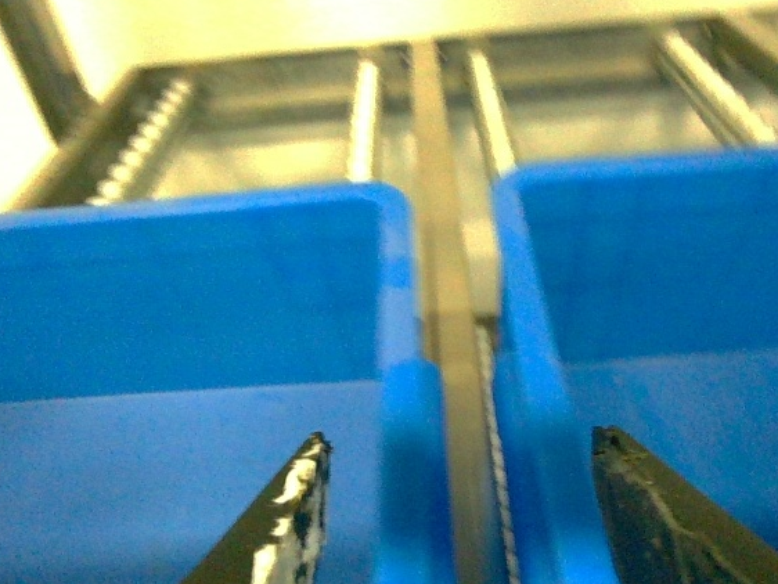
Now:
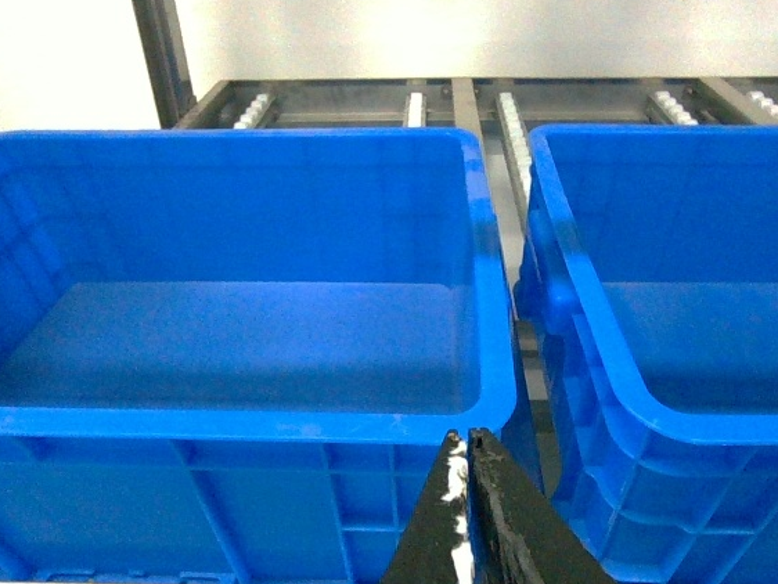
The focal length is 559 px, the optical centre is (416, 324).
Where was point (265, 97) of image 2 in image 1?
[183, 84]
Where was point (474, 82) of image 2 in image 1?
[438, 45]
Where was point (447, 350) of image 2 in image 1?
hidden
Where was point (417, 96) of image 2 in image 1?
[370, 69]
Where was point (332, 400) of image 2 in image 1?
out of view
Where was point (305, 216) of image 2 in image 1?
[177, 316]
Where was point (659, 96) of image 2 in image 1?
[670, 43]
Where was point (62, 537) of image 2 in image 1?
out of view
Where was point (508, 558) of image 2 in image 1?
on the gripper
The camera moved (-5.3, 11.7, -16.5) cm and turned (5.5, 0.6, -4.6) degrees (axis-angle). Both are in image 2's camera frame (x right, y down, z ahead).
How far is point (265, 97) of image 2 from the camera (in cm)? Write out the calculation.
In image 1: (183, 84)
Lens distortion: small
With the camera's turn undone = (183, 84) rotated by (-5.5, -0.6, 4.6) degrees = (202, 127)
Parallax in x = 202 − 265 = -63 px
Pixels from centre = 202 − 416 = -214 px
Depth = (focal length × move right − pixels from centre × move ahead) ÷ parallax = (559 × (-5.3) − (-214) × (-16.5)) ÷ (-63) = (-2962.7 − 3531) ÷ (-63) = -6493.7 ÷ (-63) = 103.1 cm
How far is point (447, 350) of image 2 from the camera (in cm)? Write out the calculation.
In image 1: hidden, so can't triangulate
Depth ≈ 49.3 cm
